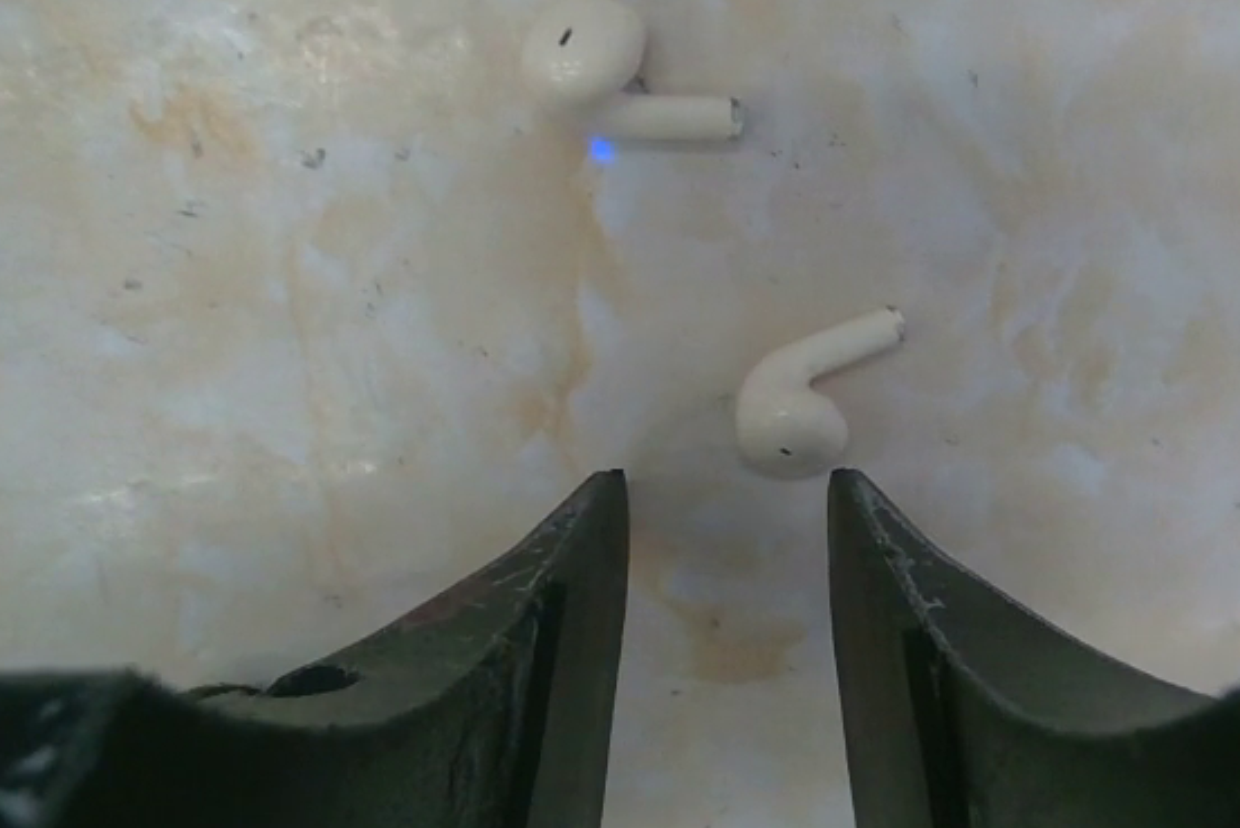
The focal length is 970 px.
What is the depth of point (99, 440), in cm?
13.7
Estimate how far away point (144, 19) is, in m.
0.127
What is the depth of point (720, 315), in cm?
15.1
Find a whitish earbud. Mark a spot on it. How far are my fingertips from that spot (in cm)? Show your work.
Where the fingertips would meet: at (727, 497), depth ≈ 14.9 cm
Whitish earbud: at (790, 422), depth ≈ 15.6 cm
Ahead = object depth - fingertip depth = 15.6 - 14.9 = 0.7 cm
Right of the fingertips ≈ 1.0 cm
Down from the fingertips ≈ -1.1 cm
Total distance = √(ahead² + right² + down²) = √(0.7² + 1.0² + (-1.1)²) = 1.6 cm
